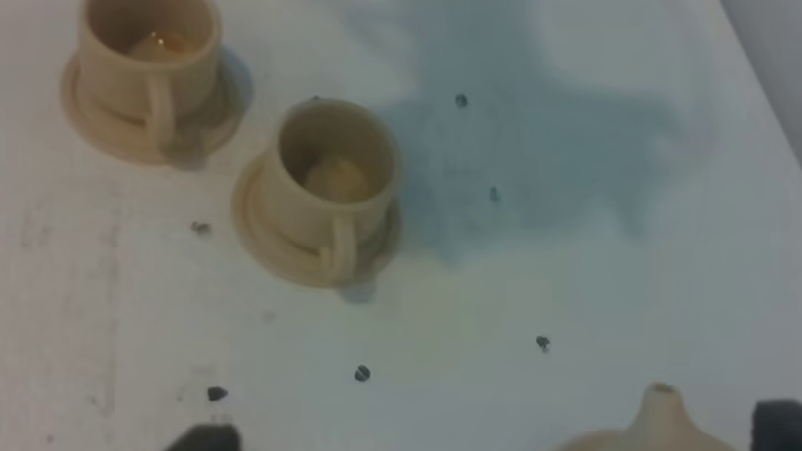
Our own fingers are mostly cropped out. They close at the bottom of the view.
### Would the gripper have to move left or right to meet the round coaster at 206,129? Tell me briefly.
Left for the round coaster at 206,129.

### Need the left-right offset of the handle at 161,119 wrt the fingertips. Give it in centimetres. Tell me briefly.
For the handle at 161,119: 11.6cm left.

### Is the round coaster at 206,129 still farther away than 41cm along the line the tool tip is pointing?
No.

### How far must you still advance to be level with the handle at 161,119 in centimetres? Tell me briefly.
24.7cm ahead.

